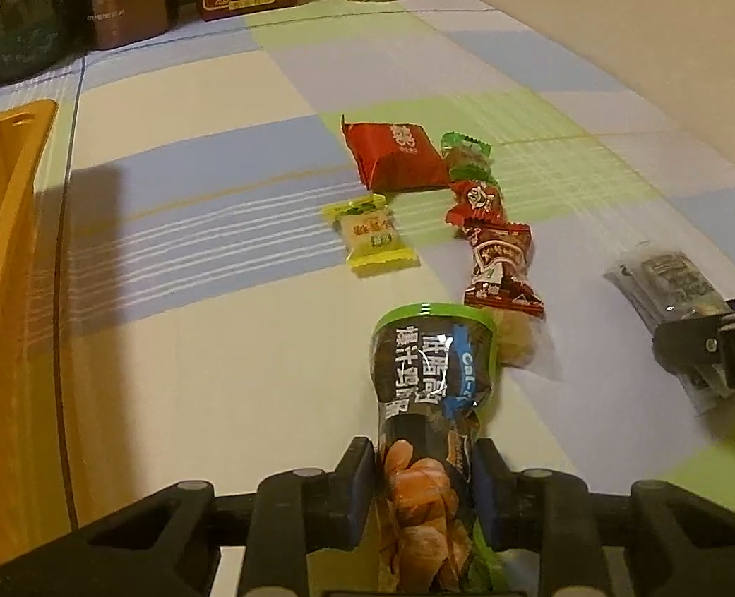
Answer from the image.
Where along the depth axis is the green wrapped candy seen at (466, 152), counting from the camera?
27.6 cm
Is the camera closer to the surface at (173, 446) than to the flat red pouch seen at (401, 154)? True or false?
true
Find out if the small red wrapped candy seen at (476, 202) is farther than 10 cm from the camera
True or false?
true
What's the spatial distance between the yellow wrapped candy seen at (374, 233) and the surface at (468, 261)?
4.5 cm
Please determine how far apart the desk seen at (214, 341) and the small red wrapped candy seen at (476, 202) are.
13.7 cm
